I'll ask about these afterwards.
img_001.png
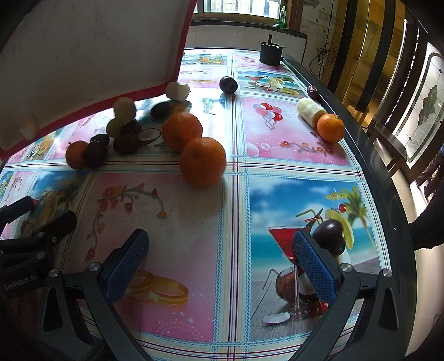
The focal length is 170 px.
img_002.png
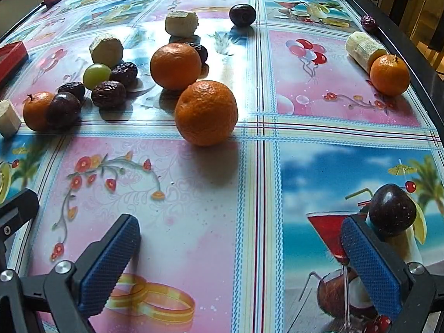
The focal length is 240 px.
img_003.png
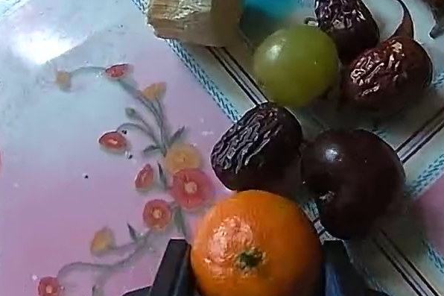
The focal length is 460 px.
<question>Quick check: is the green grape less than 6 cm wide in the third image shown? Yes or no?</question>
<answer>yes</answer>
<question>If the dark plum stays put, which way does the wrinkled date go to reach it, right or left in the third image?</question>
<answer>right</answer>
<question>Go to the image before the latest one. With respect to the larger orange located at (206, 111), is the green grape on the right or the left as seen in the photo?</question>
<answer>left</answer>
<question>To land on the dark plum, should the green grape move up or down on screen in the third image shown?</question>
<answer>down</answer>
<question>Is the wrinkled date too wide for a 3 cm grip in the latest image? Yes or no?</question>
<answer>no</answer>
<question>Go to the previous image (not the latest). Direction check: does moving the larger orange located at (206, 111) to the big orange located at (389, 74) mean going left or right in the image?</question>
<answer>right</answer>
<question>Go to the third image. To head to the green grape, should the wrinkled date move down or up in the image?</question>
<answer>up</answer>
